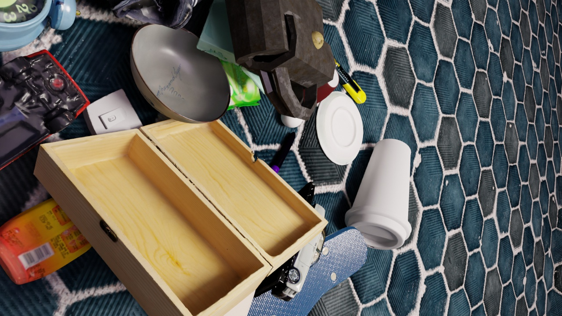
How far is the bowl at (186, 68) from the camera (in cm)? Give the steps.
Edges: (132, 74), (226, 74)
Actual size across the line of sight ≈ 12.7 cm
Size in pixels = 226 - 132 = 94 px
Focal length ≈ 400 px
Depth = focal length * actual size / size in pixels = 400 * 12.7 / 94 = 54.0 cm
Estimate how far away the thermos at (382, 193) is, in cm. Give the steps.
Edges: (383, 139), (384, 249)
Actual size across the line of sight ≈ 23.5 cm
Size in pixels = sqrt((384 - 383)^2 + (249 - 139)^2) = 110 px
Depth = focal length * actual size / size in pixels = 400 * 23.5 / 110 = 85.5 cm
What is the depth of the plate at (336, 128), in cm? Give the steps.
Edges: (339, 91), (339, 164)
Actual size across the line of sight ≈ 15.4 cm
Size in pixels = 164 - 91 = 73 px
Depth = focal length * actual size / size in pixels = 400 * 15.4 / 73 = 84.4 cm
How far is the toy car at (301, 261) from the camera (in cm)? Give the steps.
Edges: (310, 181), (261, 294)
Actual size across the line of sight ≈ 19.5 cm
Size in pixels = sqrt((310 - 261)^2 + (294 - 181)^2) = 123 px
Depth = focal length * actual size / size in pixels = 400 * 19.5 / 123 = 63.4 cm
